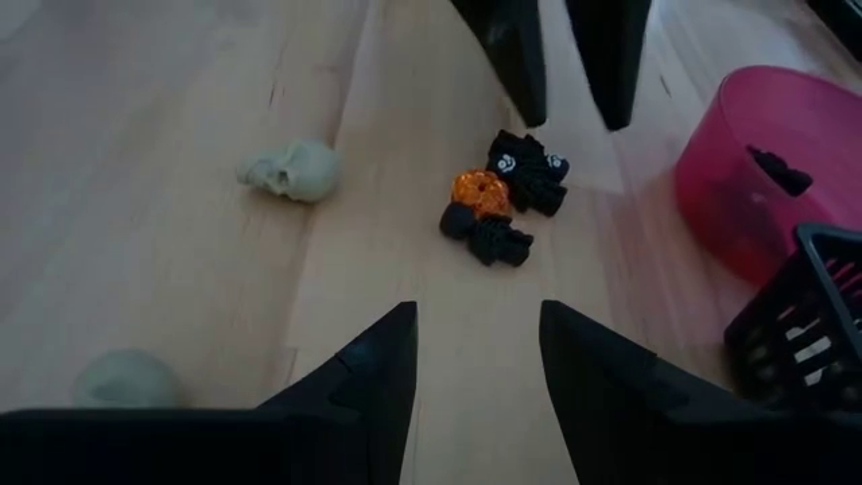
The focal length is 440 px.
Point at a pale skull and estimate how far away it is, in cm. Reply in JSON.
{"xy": [294, 173], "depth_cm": 15.1}
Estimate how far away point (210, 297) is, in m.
0.14
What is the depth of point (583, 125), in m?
0.23
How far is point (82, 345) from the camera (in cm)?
12.1
